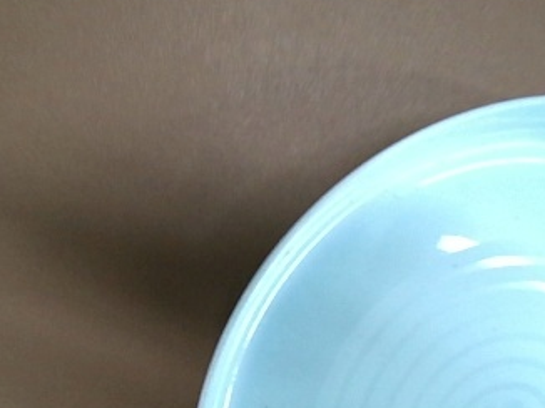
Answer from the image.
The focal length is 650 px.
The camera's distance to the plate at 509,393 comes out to 7 in.
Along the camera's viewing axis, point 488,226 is 6 in out.
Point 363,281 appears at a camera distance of 6 in.
